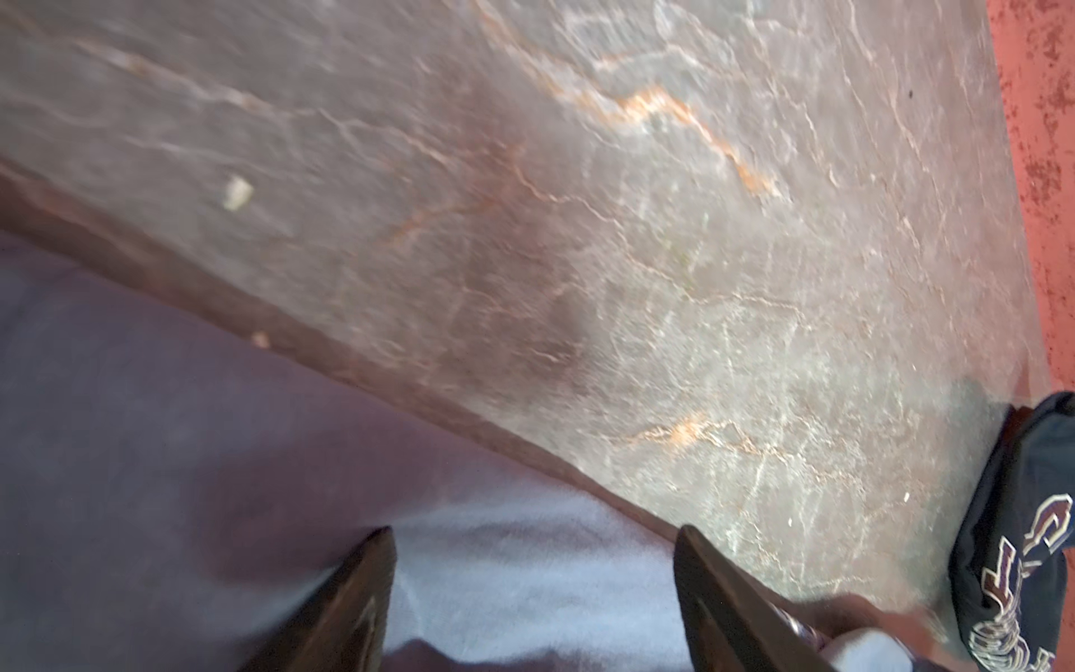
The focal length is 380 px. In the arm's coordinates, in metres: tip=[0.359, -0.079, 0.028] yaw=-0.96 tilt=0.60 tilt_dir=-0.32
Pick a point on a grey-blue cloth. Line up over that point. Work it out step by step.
Grey-blue cloth: at (199, 472)
Going straight down, the gripper lands at: (498, 511)
Gap right in the picture: about -0.066 m
Gap up in the picture: about 0.026 m
Picture right, in the arm's axes = (cos(yaw), sin(yaw)) = (cos(-0.96), sin(-0.96)) = (0.574, -0.819)
Picture up, in the arm's axes = (-sin(yaw), cos(yaw)) = (0.819, 0.574)
Move = gap right * picture right + gap up * picture up = -0.066 * (0.574, -0.819) + 0.026 * (0.819, 0.574) = (-0.017, 0.069) m
New position = tip + move = (0.359, -0.079) + (-0.017, 0.069) = (0.342, -0.010) m
Distance to move = sqrt((-0.017)^2 + 0.069^2) = 0.071 m
Lined up already (within 0.02 m)? 0.071 >= 0.02, so no
